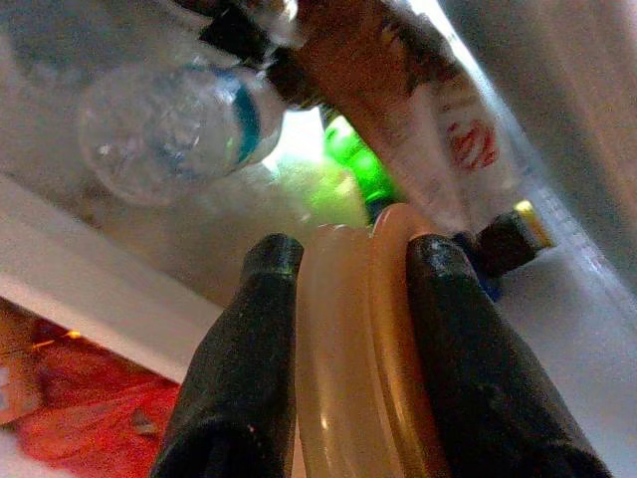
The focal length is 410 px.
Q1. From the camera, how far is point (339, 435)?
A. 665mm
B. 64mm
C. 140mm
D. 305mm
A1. B

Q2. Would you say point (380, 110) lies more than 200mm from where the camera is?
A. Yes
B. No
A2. A

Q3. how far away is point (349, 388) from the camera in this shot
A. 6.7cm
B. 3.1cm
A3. A

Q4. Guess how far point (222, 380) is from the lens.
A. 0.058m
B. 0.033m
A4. A

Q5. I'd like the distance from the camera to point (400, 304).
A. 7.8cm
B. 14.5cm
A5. A

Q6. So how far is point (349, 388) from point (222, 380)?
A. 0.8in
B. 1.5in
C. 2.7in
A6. A

